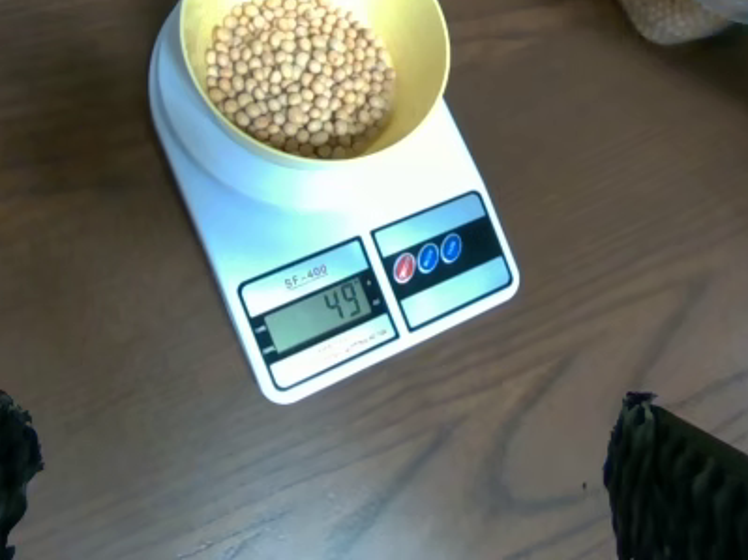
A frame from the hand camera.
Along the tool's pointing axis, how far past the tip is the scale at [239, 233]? 19.1 cm in the pointing direction.
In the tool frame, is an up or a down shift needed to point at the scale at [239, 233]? For pointing at the scale at [239, 233], the required vertical shift in the end effector's frame is down.
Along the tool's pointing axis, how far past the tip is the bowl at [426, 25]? 22.7 cm in the pointing direction.
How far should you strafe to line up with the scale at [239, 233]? I'd say 4.2 cm to the left.
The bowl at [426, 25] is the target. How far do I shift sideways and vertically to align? Go 4.7 cm to the right and 3.0 cm up.
